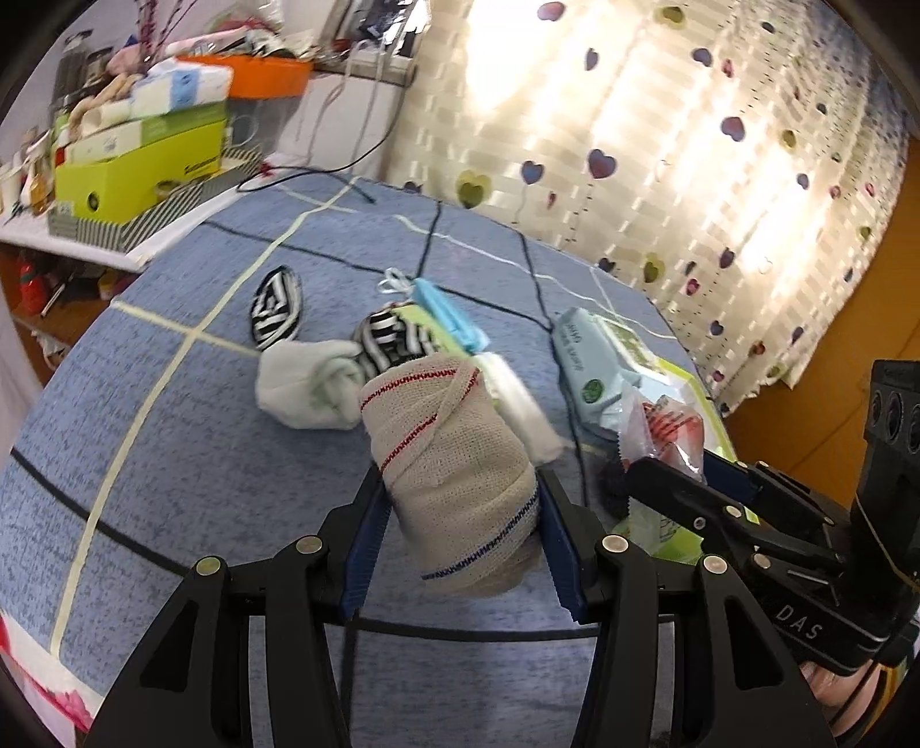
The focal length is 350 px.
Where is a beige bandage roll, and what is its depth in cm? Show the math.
Position in the image: (455, 461)
Endpoints: (391, 502), (526, 449)
Span in the image = sqrt((526 - 391)**2 + (502 - 449)**2) = 145 px
Physical span ~ 4.4 cm
Depth = focal length * physical span / span in the image = 350 * 4.4 / 145 = 10.6 cm
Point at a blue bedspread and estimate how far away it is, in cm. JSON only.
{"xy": [173, 461], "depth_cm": 15.6}
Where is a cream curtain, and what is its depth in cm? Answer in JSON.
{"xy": [662, 144], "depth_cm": 49.3}
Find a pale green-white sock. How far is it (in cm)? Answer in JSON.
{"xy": [311, 392], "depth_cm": 18.8}
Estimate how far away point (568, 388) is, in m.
0.340
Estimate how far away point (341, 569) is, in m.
0.069
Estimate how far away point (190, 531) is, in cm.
13.8
